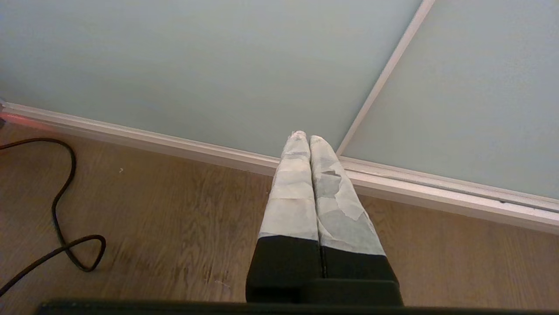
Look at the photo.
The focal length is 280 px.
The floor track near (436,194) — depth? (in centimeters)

65.0 centimeters.

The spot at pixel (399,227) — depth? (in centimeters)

69.7 centimeters.

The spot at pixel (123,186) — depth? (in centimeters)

67.8 centimeters.

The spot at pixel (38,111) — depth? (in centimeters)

67.5 centimeters.

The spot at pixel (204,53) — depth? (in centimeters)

39.8 centimeters.

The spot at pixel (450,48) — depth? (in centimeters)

32.2 centimeters.

